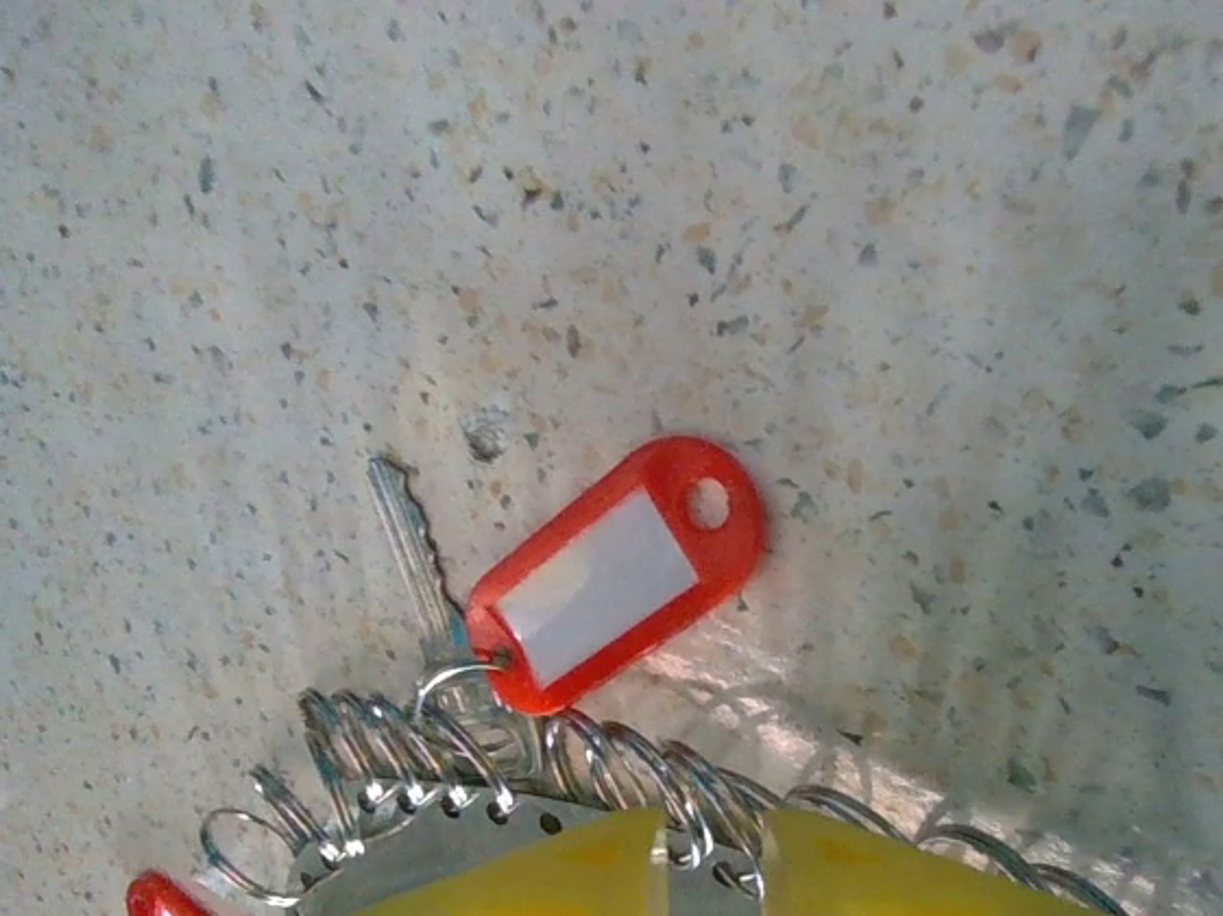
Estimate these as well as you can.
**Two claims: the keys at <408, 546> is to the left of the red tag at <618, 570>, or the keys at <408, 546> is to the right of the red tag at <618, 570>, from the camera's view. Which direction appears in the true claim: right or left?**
Left

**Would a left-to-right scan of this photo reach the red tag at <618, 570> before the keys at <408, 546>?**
No

